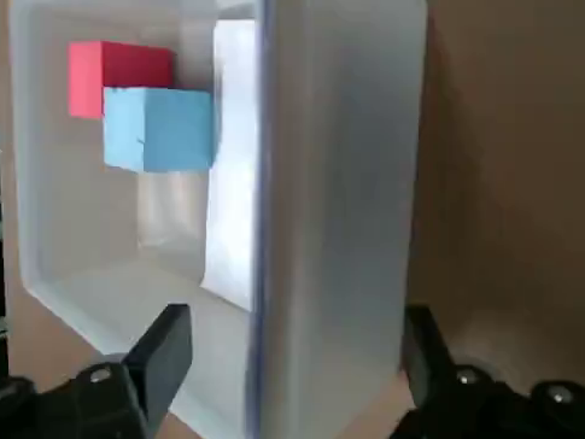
tool tip to the plastic bin at pixel column 113, row 245 along axis ... 28cm.
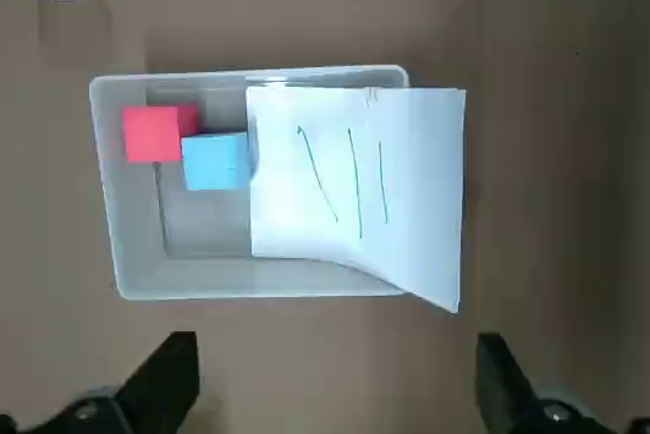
tool tip to the paper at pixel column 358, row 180 along axis ... 43cm.
